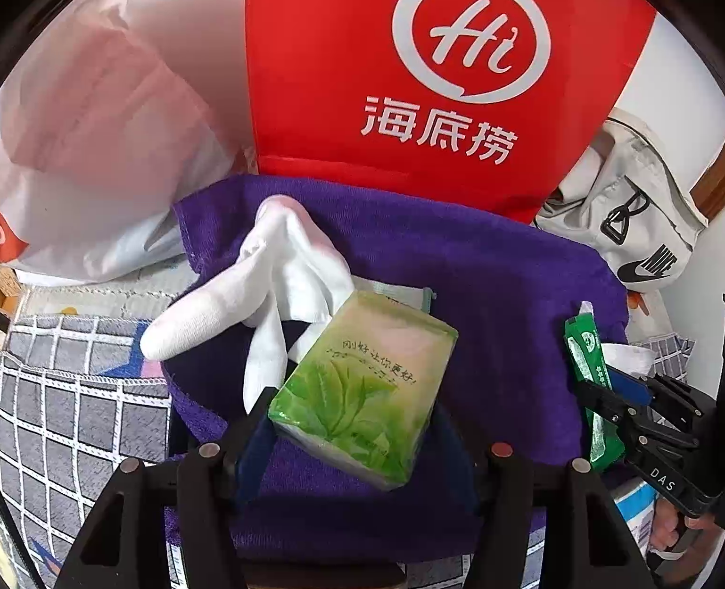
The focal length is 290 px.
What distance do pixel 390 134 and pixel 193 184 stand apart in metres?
0.12

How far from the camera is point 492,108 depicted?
0.428 feet

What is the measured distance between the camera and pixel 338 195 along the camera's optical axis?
0.18m

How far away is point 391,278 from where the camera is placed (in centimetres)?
19.3

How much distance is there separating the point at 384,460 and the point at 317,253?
0.10m

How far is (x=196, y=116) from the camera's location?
0.13 metres

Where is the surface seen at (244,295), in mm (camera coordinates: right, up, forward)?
(-51, 0, 118)

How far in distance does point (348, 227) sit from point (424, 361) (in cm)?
11.3

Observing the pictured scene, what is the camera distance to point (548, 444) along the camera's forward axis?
0.494 feet

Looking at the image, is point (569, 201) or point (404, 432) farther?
point (569, 201)

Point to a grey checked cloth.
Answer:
(68,407)

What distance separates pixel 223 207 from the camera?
0.15 metres

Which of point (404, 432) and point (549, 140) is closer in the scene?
point (404, 432)

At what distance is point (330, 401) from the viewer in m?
0.09

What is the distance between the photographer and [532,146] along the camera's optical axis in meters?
0.15

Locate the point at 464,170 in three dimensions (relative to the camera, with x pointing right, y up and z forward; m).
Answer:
(0.068, 0.084, 0.174)

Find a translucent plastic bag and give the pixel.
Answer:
[101,133]

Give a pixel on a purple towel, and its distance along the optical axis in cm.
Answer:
[478, 284], 20.5 cm

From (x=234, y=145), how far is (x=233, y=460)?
19.7 cm

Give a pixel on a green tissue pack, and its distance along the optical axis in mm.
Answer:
(365, 383), 98 mm

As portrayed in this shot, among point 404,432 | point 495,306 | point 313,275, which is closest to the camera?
point 404,432

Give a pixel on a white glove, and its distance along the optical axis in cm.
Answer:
(275,284), 13.4 cm
